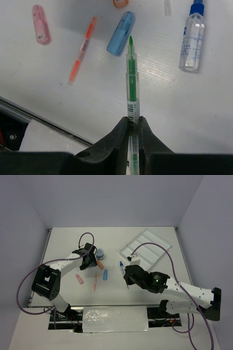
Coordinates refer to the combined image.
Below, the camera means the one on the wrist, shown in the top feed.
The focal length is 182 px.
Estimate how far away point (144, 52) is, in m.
0.335
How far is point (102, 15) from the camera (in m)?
0.355
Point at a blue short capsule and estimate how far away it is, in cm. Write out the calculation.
Location: (120, 33)
Edges: (112, 54), (131, 12)
Span in the image = √((131 − 112)² + (54 − 12)²) = 46 px
Actual span ≈ 8.7 cm
Depth = focal length × actual span ÷ span in the image = 182 × 8.7 ÷ 46 = 34.4 cm
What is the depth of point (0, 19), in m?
0.416
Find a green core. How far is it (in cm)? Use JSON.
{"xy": [132, 88], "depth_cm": 13.0}
